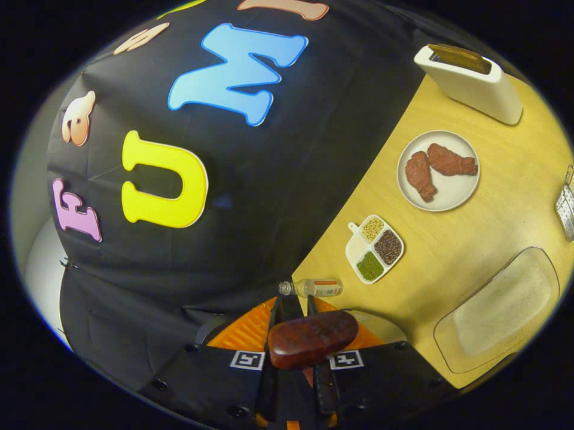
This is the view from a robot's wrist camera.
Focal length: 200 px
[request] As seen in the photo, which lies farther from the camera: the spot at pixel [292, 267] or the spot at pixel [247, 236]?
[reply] The spot at pixel [292, 267]
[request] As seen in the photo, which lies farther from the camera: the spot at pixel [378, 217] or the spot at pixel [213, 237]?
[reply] The spot at pixel [213, 237]
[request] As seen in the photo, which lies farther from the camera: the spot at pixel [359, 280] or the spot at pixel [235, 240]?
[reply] The spot at pixel [235, 240]
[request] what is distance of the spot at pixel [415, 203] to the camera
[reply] ~34.3 centimetres
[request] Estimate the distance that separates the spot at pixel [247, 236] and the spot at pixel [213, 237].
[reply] ~12.2 centimetres
